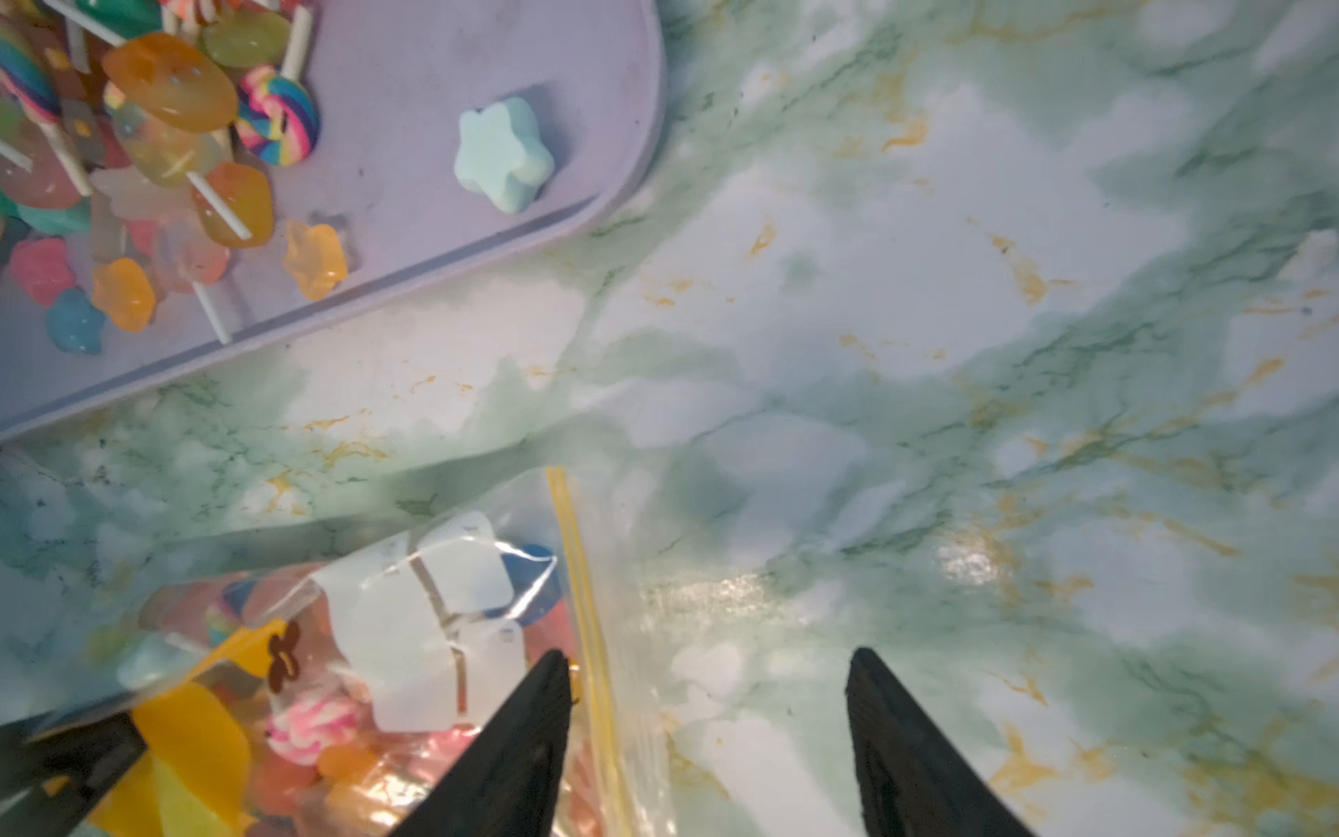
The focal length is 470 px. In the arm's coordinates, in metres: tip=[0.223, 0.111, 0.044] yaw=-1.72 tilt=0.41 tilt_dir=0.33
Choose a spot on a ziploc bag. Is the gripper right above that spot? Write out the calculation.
Ziploc bag: at (365, 655)
Going straight down, the gripper lands at: (723, 590)
Offset right in the image ~ -0.100 m
Offset up in the image ~ -0.019 m
Image right, in the arm's axes = (cos(yaw), sin(yaw)) = (cos(-1.72), sin(-1.72)) = (-0.149, -0.989)
Image up, in the arm's axes = (-sin(yaw), cos(yaw)) = (0.989, -0.149)
Move = offset right * image right + offset up * image up = -0.100 * (-0.149, -0.989) + (-0.019) * (0.989, -0.149) = (-0.004, 0.102) m
Goal = tip + move = (0.223, 0.111) + (-0.004, 0.102) = (0.219, 0.213) m
Length of the move = sqrt((-0.004)**2 + 0.102**2) = 0.102 m
Lined up (within 0.02 m)? 0.102 >= 0.02, so no
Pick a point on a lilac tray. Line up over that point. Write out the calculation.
Lilac tray: at (406, 62)
Going straight down, the gripper lands at: (723, 590)
Offset right in the image ~ -0.089 m
Offset up in the image ~ 0.136 m
Image right, in the arm's axes = (cos(yaw), sin(yaw)) = (cos(-1.72), sin(-1.72)) = (-0.149, -0.989)
Image up, in the arm's axes = (-sin(yaw), cos(yaw)) = (0.989, -0.149)
Move = offset right * image right + offset up * image up = -0.089 * (-0.149, -0.989) + 0.136 * (0.989, -0.149) = (0.148, 0.068) m
Goal = tip + move = (0.223, 0.111) + (0.148, 0.068) = (0.371, 0.179) m
Length of the move = sqrt(0.148**2 + 0.068**2) = 0.163 m
Lined up already (within 0.02 m)? 0.163 >= 0.02, so no
